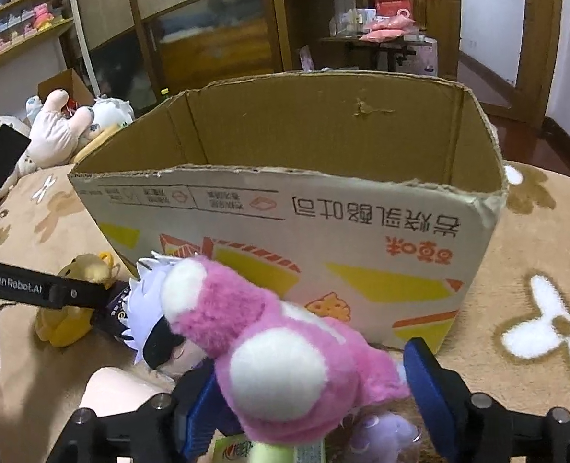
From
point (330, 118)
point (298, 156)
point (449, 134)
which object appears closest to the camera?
point (449, 134)

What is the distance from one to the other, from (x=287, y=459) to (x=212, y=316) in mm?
62

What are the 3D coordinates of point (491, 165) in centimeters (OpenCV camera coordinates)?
(7.9, -2.9, 9.4)

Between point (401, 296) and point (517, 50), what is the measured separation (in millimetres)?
1993

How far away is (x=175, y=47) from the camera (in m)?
1.22

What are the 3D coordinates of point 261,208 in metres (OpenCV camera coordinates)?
(-0.009, -0.009, 0.110)

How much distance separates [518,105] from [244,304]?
6.813 ft

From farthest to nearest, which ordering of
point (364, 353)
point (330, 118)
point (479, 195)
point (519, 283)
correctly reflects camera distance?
1. point (330, 118)
2. point (519, 283)
3. point (364, 353)
4. point (479, 195)

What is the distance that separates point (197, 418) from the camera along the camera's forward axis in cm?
6.9

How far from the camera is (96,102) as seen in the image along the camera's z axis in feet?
2.96

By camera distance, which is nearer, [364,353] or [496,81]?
[364,353]

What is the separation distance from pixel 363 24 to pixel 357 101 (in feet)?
3.42

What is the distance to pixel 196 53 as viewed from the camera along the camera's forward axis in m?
1.24

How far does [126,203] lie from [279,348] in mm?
132

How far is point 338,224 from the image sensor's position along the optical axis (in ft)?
0.33

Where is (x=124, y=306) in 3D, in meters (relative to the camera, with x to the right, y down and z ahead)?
(-0.101, 0.043, 0.161)

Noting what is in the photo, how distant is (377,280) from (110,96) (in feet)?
6.64

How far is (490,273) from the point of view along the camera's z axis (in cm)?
17.0

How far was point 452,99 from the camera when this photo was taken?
0.17 m

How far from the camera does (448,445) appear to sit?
2.08 inches

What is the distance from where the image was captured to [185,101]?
0.834 feet

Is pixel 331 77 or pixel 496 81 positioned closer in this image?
pixel 331 77
